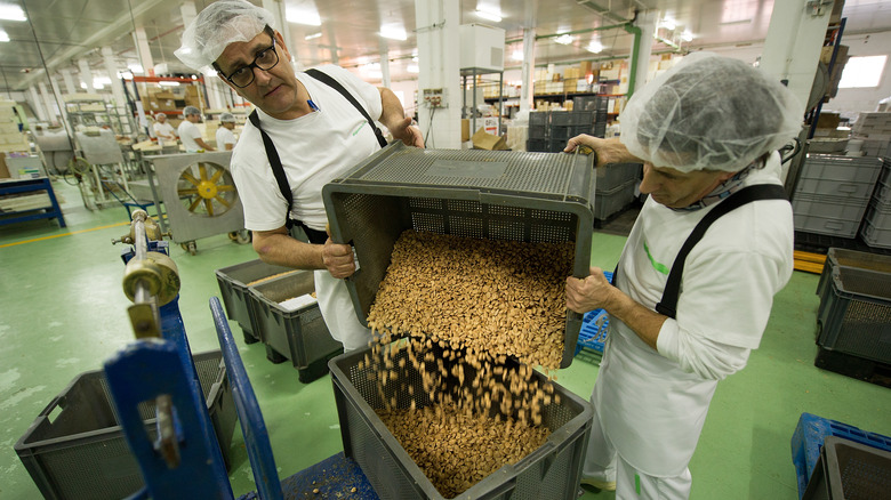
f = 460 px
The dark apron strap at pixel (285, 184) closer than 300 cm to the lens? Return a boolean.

true

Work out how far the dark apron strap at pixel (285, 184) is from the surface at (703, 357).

98 cm

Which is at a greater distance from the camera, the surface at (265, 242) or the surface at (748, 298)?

the surface at (265, 242)

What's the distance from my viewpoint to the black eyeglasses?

105 cm

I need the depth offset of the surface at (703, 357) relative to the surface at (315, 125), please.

-32 cm

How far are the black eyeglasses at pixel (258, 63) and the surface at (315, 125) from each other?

18 cm

